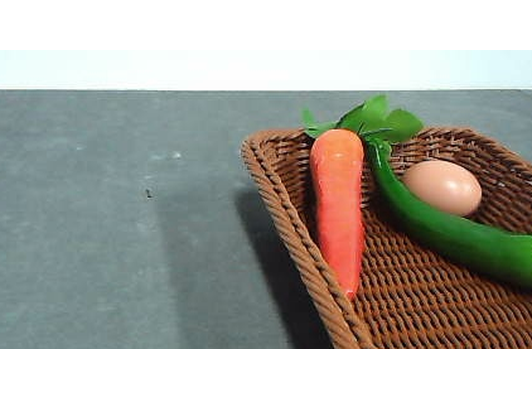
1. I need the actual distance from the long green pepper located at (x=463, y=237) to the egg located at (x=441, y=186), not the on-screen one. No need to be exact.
I get 6 cm.
